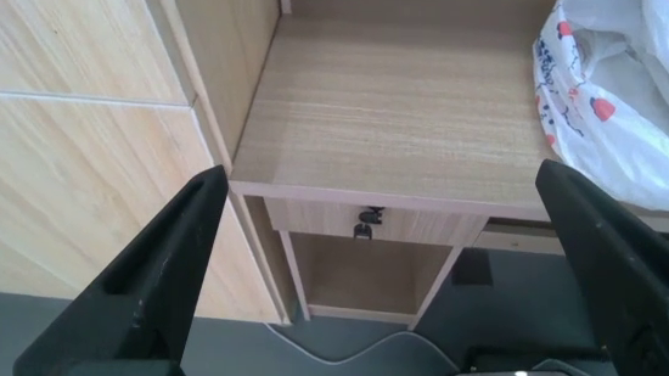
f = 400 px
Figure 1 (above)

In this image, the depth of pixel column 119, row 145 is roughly 43.4cm.
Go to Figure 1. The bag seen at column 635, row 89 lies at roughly 53.7cm from the camera.
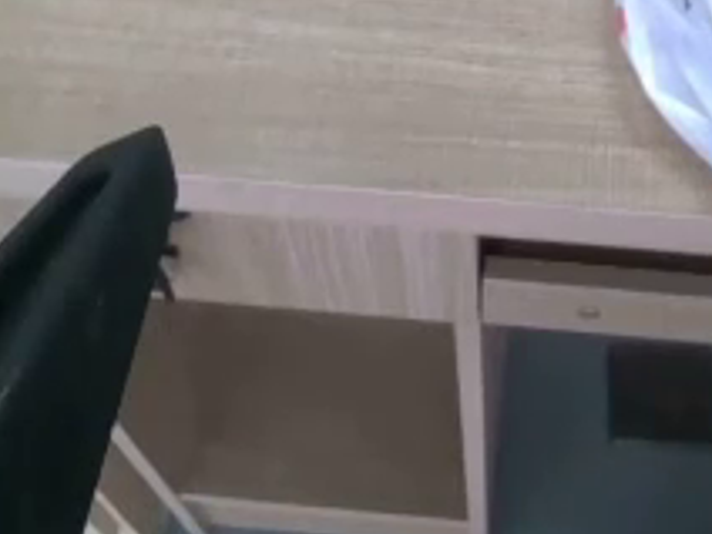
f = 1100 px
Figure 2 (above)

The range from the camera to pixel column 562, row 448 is 112.5cm.
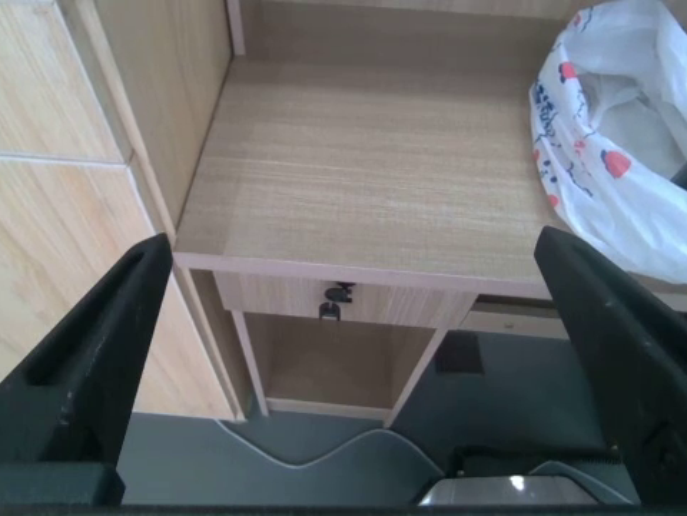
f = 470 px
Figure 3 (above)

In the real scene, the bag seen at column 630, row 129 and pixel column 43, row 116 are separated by 61.7cm, point to point.
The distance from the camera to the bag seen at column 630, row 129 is 58.8cm.
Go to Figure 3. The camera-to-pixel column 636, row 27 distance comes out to 56.6cm.
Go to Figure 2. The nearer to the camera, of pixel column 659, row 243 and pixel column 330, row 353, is pixel column 659, row 243.
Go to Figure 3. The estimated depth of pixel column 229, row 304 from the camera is 56.0cm.
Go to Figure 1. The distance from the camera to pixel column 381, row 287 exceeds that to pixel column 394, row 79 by 44.0cm.
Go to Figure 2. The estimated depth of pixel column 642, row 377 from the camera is 114.6cm.
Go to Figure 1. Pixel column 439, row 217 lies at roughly 50.4cm from the camera.
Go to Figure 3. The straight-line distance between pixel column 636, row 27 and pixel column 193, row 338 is 65.4cm.
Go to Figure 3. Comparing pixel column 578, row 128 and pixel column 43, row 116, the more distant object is pixel column 578, row 128.
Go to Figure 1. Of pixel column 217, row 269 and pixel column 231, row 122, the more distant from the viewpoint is pixel column 217, row 269.
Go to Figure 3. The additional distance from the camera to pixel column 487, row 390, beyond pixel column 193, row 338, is 51.1cm.
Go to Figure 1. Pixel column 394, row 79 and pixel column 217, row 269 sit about 44.6cm from each other.
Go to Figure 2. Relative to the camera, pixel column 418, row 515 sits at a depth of 99.1cm.
